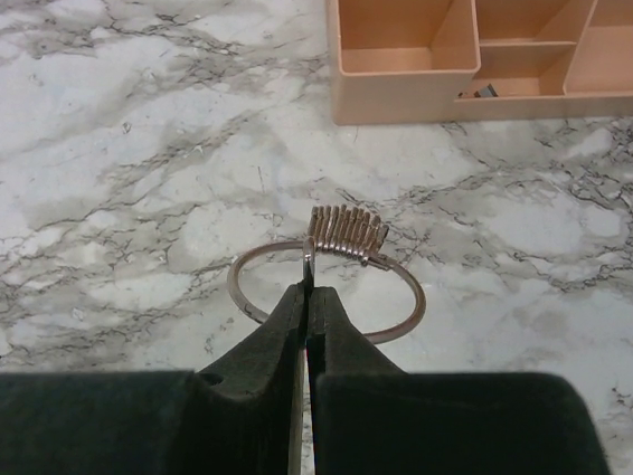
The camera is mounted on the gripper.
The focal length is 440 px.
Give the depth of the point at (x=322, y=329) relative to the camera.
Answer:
around 102 millimeters
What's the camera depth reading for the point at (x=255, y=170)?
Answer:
around 339 millimeters
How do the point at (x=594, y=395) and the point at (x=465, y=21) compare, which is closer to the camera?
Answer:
the point at (x=465, y=21)
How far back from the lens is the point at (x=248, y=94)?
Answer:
around 343 millimeters
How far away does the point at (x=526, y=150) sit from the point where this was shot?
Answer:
around 343 millimeters
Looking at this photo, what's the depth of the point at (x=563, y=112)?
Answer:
around 331 millimeters
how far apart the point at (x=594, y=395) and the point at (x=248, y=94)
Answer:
around 353 millimeters
